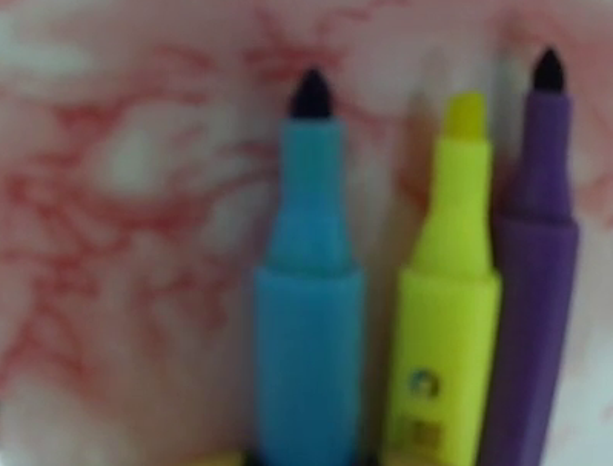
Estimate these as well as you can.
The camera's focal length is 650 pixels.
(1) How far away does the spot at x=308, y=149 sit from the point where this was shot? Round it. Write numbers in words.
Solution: eight centimetres
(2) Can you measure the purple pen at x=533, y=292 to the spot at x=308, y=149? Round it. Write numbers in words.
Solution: four centimetres
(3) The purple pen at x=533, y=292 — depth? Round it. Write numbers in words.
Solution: nine centimetres
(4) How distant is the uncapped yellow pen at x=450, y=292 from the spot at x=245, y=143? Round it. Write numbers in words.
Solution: three centimetres
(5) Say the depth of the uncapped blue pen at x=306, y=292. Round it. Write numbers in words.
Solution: eight centimetres
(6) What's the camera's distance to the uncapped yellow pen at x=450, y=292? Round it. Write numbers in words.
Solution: nine centimetres
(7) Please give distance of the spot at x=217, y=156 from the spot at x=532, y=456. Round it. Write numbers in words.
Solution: seven centimetres
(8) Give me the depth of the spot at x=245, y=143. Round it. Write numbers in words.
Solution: nine centimetres
